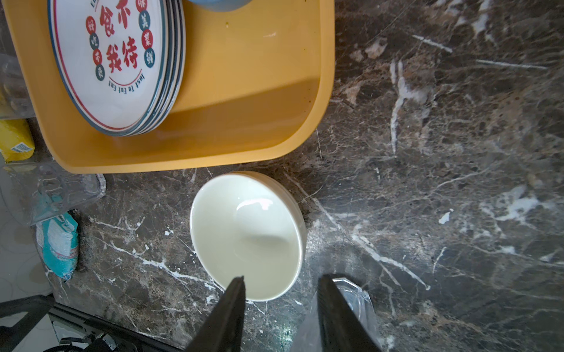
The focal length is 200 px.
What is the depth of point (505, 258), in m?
0.161
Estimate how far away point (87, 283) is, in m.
0.442
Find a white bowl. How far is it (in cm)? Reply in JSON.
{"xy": [247, 234], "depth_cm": 24.3}
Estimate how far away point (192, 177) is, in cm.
26.6
